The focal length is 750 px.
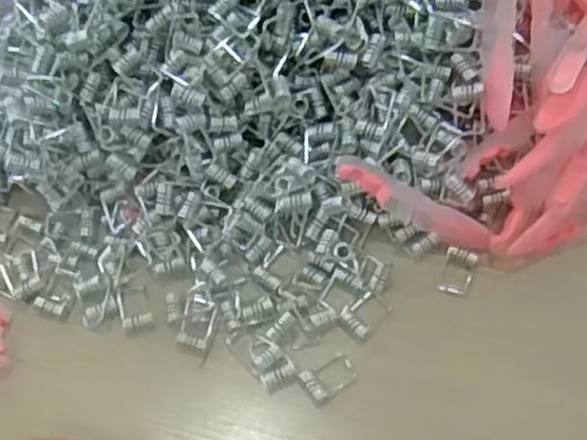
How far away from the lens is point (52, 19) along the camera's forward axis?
34.1 cm

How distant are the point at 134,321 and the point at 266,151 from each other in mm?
97

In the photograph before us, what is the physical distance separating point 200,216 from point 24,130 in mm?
86

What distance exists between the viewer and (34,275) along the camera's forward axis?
332 millimetres

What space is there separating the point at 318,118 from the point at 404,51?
4.8cm

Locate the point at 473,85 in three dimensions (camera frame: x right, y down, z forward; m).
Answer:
(0.078, -0.058, 0.338)

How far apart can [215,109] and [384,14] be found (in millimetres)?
88

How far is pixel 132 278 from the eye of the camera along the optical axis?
33.6cm

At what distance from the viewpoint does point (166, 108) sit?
1.104 ft

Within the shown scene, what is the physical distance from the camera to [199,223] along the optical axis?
342mm

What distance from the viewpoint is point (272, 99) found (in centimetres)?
34.2

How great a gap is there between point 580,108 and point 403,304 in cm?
11.1

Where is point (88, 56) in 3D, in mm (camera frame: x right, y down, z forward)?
(-92, -73, 340)

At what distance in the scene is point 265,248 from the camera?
341 mm

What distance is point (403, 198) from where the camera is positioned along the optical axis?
0.334m

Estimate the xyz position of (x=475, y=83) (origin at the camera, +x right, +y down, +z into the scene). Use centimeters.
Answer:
(7.9, -5.9, 34.0)

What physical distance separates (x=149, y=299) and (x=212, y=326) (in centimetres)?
3.4

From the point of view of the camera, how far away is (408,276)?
340 mm
